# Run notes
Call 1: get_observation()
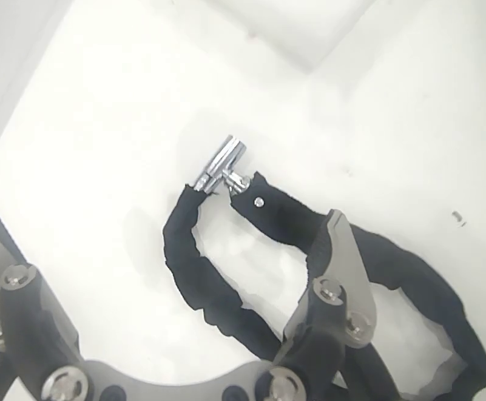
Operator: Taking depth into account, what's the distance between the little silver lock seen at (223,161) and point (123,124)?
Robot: ~4.1 inches
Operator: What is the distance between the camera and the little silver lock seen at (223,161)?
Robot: ~9.1 inches
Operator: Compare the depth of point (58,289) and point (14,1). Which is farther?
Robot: point (14,1)
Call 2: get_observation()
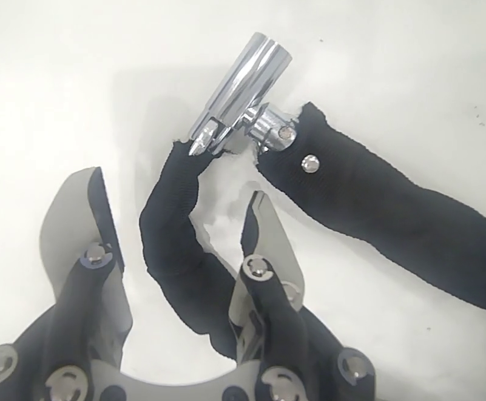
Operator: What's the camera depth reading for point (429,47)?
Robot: ~5.0 inches
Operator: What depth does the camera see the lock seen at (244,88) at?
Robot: ~4.6 inches
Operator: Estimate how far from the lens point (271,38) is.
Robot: ~5.0 inches
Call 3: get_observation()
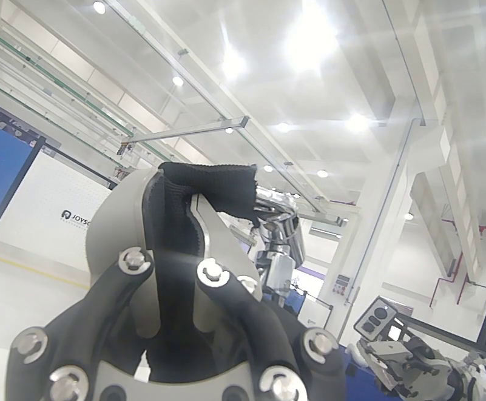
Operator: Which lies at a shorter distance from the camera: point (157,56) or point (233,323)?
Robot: point (233,323)
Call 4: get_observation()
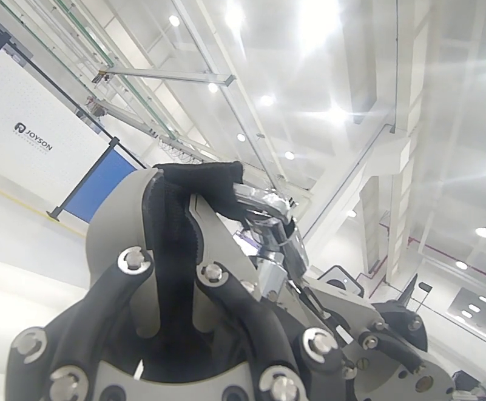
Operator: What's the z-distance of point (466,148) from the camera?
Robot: ~190.7 inches
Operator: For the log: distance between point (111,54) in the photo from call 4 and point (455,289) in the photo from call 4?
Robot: ~365.0 inches
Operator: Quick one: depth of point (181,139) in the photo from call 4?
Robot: ~267.1 inches
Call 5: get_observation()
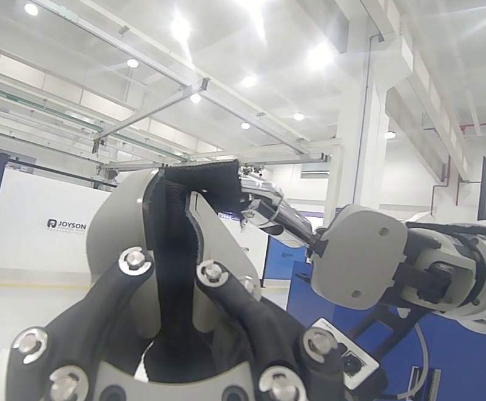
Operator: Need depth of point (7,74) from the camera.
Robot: ~193.8 inches
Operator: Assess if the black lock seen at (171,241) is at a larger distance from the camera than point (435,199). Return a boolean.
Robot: false
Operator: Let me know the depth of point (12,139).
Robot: ~208.1 inches
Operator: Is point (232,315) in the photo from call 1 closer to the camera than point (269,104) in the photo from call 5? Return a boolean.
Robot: true
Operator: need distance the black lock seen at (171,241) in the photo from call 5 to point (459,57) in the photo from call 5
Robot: ~257.9 inches
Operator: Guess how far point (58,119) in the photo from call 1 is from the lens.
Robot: ~10.0 inches
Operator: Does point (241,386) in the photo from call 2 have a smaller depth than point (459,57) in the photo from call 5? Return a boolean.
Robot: true
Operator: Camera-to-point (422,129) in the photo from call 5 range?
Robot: ~273.1 inches
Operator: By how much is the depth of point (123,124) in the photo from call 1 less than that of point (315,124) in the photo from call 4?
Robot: 208.7 inches
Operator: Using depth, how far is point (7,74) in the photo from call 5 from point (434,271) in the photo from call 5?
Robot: ~285.0 inches
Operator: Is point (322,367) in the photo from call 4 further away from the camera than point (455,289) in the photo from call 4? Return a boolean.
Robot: false
